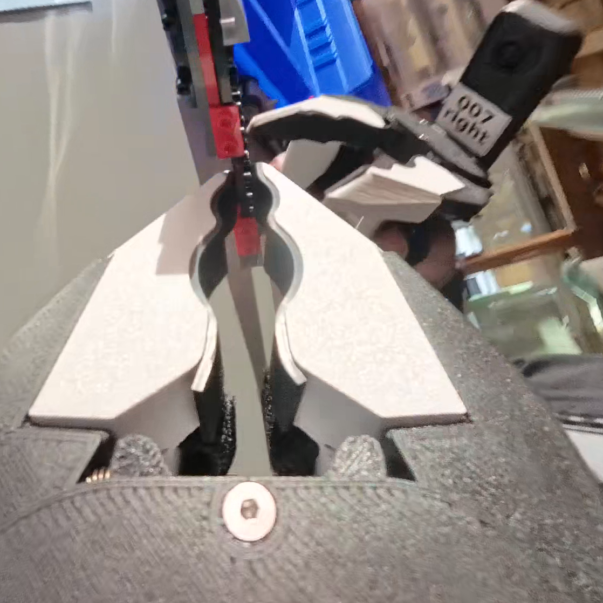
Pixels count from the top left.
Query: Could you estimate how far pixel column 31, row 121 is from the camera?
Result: roughly 13.7 cm
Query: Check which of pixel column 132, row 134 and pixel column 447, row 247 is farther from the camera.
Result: pixel column 447, row 247
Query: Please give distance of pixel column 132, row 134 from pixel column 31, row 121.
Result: roughly 5.8 cm
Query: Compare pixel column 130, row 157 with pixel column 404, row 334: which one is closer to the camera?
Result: pixel column 404, row 334
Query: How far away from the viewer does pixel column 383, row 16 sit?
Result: roughly 158.5 cm
